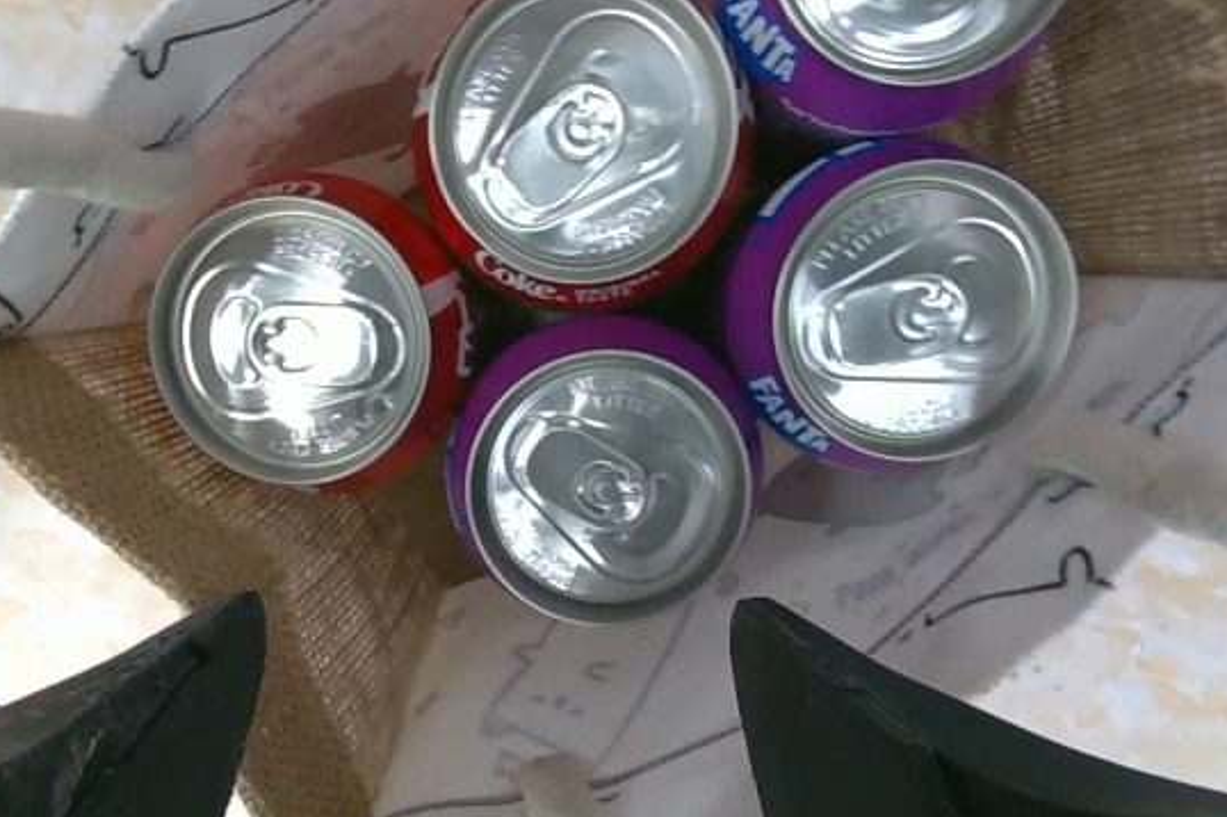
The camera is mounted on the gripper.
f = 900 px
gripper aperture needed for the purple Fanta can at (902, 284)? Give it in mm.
62 mm
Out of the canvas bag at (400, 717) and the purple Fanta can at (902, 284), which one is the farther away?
The canvas bag is farther.
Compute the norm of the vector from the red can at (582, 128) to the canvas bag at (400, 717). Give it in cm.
The distance is about 13.3 cm.
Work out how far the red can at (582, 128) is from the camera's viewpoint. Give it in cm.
Roughly 15.6 cm.
